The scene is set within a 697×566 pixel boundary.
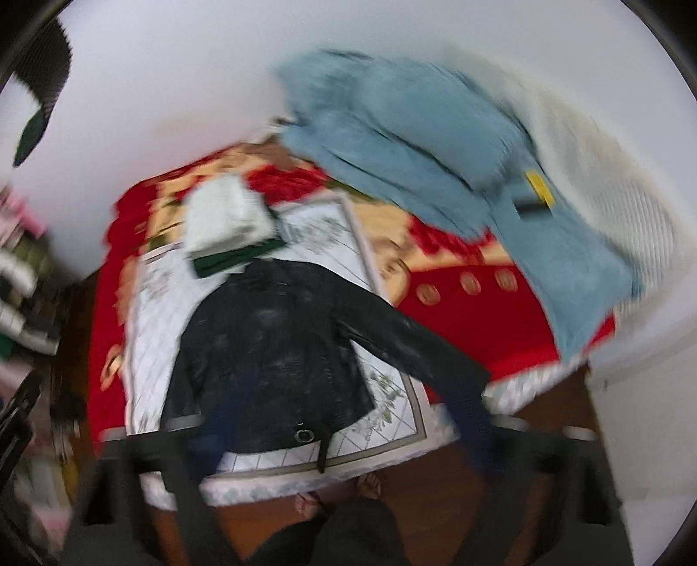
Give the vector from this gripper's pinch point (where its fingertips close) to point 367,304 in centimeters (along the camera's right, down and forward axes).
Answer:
(4.1, -1.4, 43.8)

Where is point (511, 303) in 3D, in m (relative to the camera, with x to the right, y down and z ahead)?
(0.465, 0.026, 0.657)

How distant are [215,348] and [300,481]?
0.350m

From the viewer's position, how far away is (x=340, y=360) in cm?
55.0

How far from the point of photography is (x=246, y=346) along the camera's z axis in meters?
0.548

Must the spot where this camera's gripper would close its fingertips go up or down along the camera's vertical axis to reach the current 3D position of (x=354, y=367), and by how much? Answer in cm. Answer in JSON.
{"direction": "down", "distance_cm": 12.0}

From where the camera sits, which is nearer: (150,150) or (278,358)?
(278,358)

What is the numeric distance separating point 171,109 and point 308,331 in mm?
1181

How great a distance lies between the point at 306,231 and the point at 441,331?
0.468m

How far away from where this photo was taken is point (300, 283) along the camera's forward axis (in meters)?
0.601

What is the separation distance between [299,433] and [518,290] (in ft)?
2.276

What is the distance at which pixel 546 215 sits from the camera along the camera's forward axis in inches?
28.49

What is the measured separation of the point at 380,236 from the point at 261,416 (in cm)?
56.9

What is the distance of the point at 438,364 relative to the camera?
49.2 cm

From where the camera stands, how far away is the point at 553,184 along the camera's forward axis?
77.9 cm

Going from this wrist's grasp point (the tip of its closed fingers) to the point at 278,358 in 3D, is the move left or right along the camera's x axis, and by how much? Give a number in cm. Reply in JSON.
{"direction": "left", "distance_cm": 14.3}

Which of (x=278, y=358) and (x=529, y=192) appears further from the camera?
(x=529, y=192)

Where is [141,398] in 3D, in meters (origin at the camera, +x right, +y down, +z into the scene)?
(-0.563, 0.285, 0.536)

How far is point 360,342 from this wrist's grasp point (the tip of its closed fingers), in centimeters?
43.8

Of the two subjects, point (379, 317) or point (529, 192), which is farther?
point (529, 192)

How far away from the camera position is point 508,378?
569 millimetres

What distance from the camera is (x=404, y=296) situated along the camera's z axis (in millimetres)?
678

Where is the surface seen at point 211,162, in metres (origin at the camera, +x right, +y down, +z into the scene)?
(-0.610, -0.597, 0.992)

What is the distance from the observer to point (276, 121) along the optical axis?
1095 mm

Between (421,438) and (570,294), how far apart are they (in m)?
0.616
